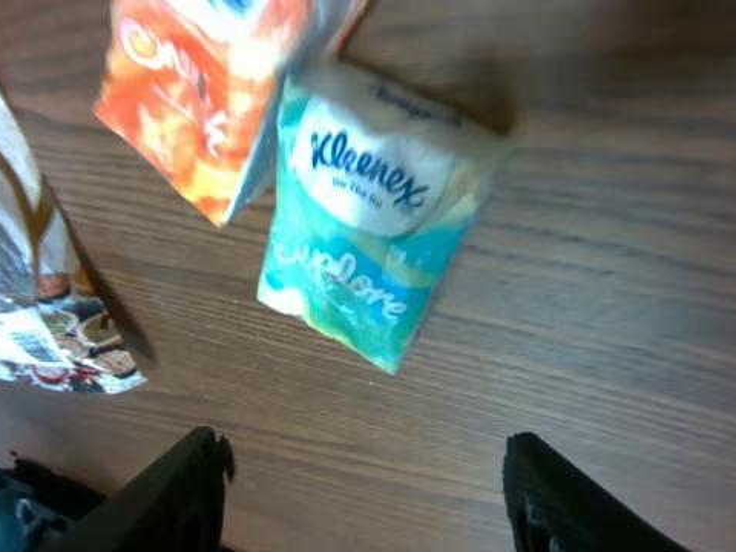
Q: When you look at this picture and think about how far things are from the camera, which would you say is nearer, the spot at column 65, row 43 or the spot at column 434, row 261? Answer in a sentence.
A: Between the spot at column 65, row 43 and the spot at column 434, row 261, the one that comes first in depth is the spot at column 434, row 261.
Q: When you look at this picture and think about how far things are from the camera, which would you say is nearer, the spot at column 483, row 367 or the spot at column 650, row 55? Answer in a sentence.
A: Between the spot at column 483, row 367 and the spot at column 650, row 55, the one that comes first in depth is the spot at column 650, row 55.
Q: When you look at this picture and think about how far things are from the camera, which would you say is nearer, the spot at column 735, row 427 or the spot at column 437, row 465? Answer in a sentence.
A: Between the spot at column 735, row 427 and the spot at column 437, row 465, the one that comes first in depth is the spot at column 735, row 427.
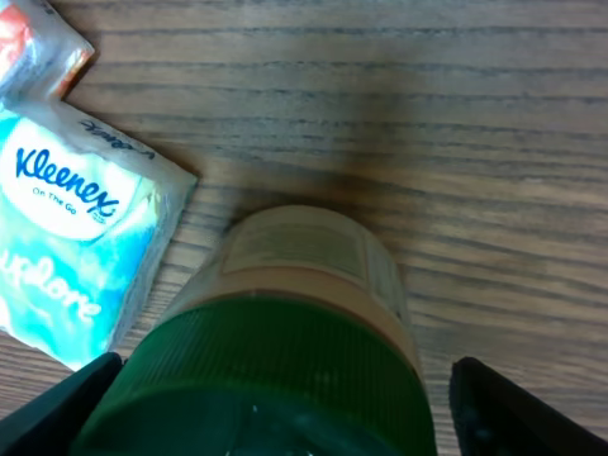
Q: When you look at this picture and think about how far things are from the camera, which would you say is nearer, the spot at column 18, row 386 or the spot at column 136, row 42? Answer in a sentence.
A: Between the spot at column 18, row 386 and the spot at column 136, row 42, the one that comes first in depth is the spot at column 136, row 42.
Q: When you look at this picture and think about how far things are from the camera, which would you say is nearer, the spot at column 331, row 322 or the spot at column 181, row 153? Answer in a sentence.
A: Between the spot at column 331, row 322 and the spot at column 181, row 153, the one that comes first in depth is the spot at column 331, row 322.
